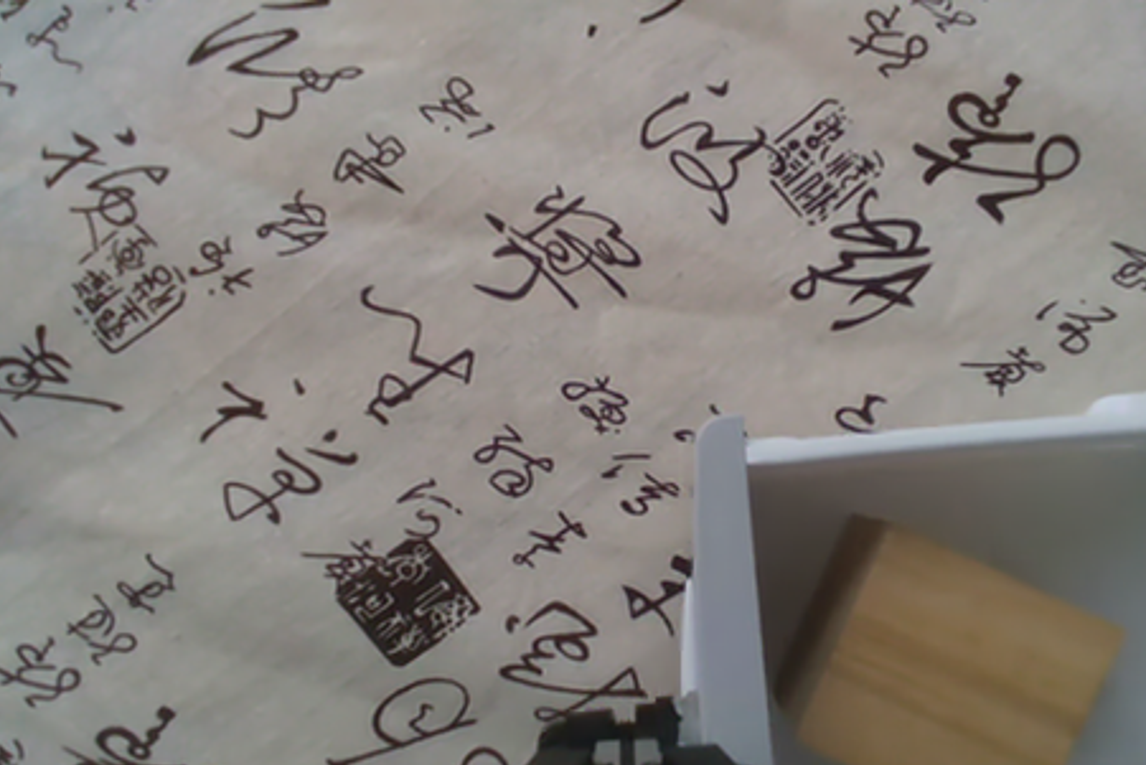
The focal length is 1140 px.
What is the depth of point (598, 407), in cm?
33.5
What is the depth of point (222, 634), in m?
0.329
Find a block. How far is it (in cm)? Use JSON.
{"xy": [946, 664], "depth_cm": 27.0}
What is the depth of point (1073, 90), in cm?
34.1
